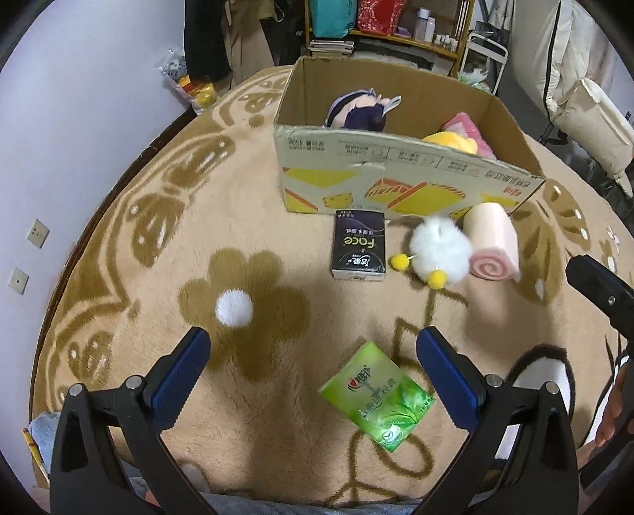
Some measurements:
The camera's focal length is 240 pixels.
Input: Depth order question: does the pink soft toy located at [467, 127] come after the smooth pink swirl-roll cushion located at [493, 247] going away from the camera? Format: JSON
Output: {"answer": true}
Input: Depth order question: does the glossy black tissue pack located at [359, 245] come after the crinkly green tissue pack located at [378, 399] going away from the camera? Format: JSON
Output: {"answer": true}
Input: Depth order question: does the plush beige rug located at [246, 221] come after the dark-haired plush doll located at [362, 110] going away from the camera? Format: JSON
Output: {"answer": true}
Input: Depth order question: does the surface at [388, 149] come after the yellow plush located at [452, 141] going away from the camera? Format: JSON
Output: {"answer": false}
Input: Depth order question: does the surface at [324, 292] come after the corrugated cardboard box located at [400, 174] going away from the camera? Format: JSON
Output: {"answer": true}
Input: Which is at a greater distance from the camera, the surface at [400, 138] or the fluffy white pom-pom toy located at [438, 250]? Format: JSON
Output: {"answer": "fluffy white pom-pom toy located at [438, 250]"}
